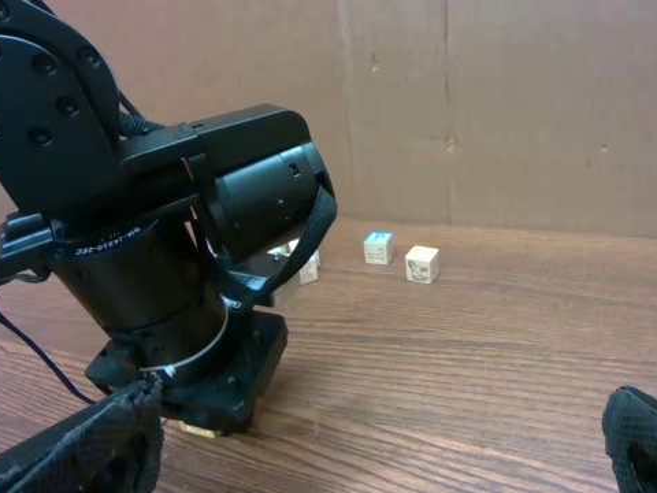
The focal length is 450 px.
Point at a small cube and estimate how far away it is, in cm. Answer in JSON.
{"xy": [422, 258], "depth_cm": 49.2}
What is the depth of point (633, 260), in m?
0.511
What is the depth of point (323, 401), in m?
0.349
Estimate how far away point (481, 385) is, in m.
0.353
